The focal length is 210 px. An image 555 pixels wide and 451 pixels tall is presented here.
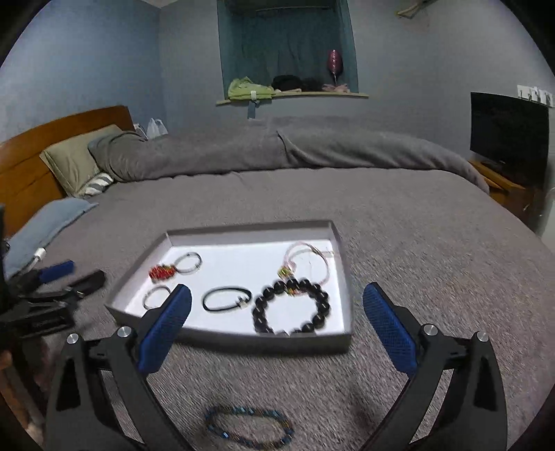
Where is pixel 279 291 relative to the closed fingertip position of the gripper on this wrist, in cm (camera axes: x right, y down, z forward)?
(0.4, 3.7, 10.9)

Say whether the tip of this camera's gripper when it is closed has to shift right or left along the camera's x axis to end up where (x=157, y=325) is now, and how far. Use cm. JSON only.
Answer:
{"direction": "left", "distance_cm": 4.8}

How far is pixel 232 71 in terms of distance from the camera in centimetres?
190.1

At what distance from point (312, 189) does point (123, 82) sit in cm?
206.0

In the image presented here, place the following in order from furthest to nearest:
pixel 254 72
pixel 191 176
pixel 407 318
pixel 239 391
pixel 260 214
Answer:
pixel 254 72
pixel 191 176
pixel 260 214
pixel 239 391
pixel 407 318

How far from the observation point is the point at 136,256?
13.70 inches

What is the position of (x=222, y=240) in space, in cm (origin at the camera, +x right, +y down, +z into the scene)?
(-8.5, 2.1, 34.5)

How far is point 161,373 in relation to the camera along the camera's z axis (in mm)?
156

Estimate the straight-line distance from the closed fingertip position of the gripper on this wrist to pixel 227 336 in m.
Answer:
0.081

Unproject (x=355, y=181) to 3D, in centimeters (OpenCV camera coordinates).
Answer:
(21.8, -12.6, 54.1)

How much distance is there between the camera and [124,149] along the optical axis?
908 mm

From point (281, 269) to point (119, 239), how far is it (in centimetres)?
40.4

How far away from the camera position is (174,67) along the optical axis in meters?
1.723

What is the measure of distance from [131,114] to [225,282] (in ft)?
6.766

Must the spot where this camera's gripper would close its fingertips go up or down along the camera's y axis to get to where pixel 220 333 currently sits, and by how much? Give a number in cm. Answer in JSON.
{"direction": "down", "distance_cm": 5.5}

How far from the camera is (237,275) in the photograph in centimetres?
28.1

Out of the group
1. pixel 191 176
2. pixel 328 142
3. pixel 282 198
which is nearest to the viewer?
pixel 282 198

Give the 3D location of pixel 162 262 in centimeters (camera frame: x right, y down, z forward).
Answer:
(-19.1, 5.9, 32.7)

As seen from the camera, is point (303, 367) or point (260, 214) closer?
point (303, 367)

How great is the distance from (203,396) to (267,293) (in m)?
0.134

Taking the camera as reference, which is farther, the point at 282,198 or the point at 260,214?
the point at 282,198

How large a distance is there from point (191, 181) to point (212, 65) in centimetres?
192.7

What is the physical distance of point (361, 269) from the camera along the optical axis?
26.0cm

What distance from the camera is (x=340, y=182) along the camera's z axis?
54.4cm

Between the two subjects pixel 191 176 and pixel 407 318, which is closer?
pixel 407 318

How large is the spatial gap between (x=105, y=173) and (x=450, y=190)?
1.498 m

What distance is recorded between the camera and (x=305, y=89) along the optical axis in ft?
6.346
